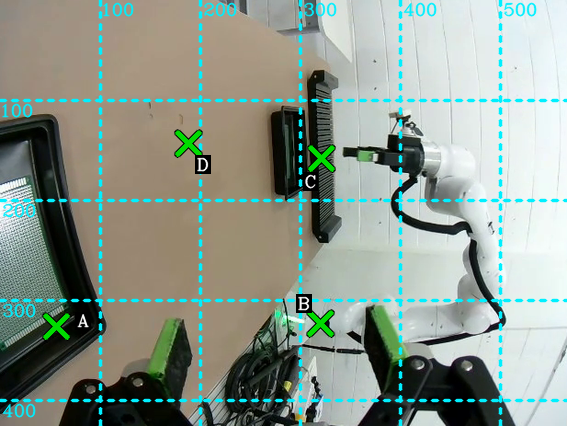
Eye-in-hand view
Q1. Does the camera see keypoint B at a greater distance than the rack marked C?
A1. yes

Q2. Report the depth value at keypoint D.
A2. 404 millimetres

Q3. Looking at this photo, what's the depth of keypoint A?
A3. 229 millimetres

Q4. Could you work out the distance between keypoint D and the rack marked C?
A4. 553 millimetres

